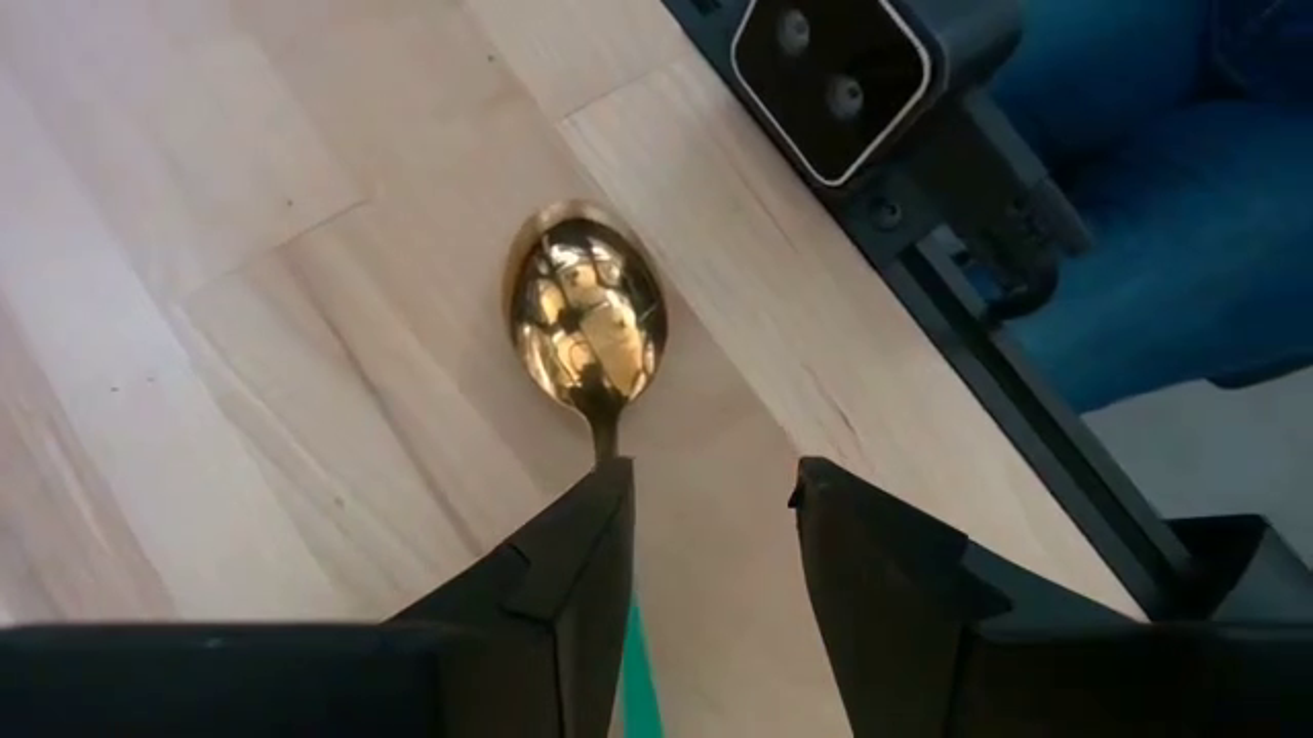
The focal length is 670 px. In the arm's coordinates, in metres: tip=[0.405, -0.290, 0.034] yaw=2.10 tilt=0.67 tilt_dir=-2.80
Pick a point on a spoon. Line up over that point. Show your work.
Spoon: pixel (585, 326)
Spot straight below the gripper: (693, 510)
Offset right in the picture: about -0.023 m
Offset up in the picture: about 0.034 m
Picture right, in the arm's axes = (cos(yaw), sin(yaw)) = (cos(2.10), sin(2.10)) = (-0.505, 0.863)
Picture up, in the arm's axes = (-sin(yaw), cos(yaw)) = (-0.863, -0.505)
Move = offset right * picture right + offset up * picture up = -0.023 * (-0.505, 0.863) + 0.034 * (-0.863, -0.505) = (-0.018, -0.037) m
Goal = tip + move = (0.405, -0.290) + (-0.018, -0.037) = (0.387, -0.327) m
Distance to move = sqrt((-0.018)^2 + (-0.037)^2) = 0.041 m
Lined up before the move (within 0.02 m)? 0.041 >= 0.02, so no
